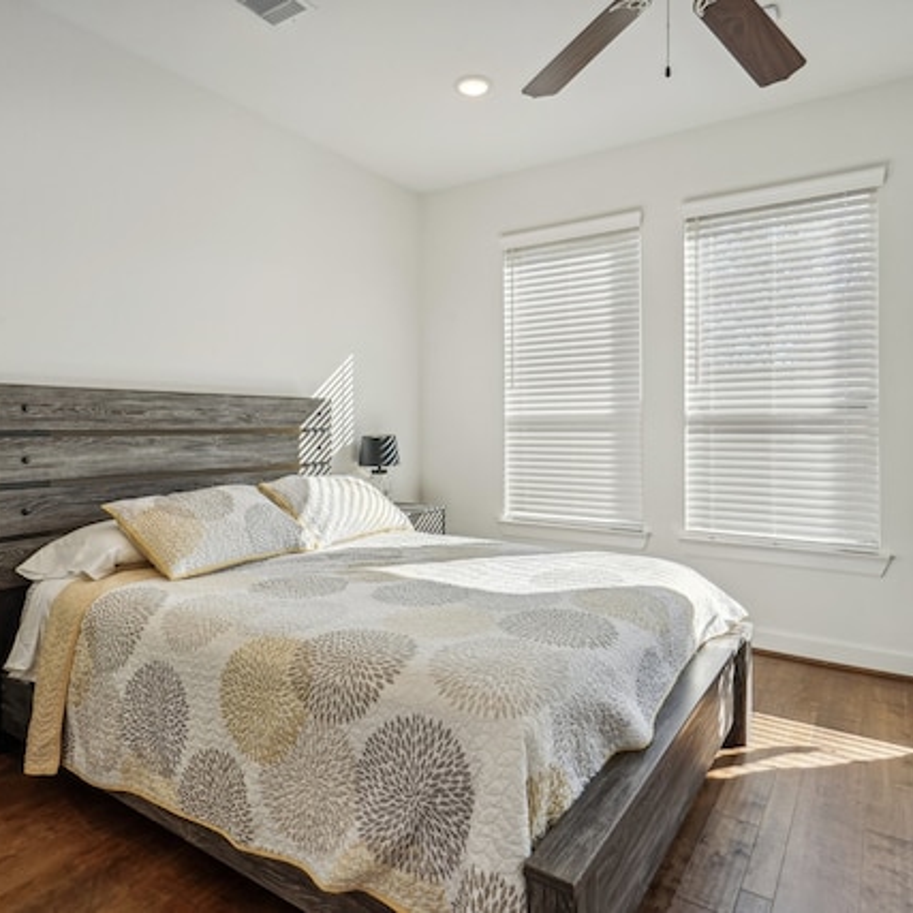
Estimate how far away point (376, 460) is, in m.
3.977
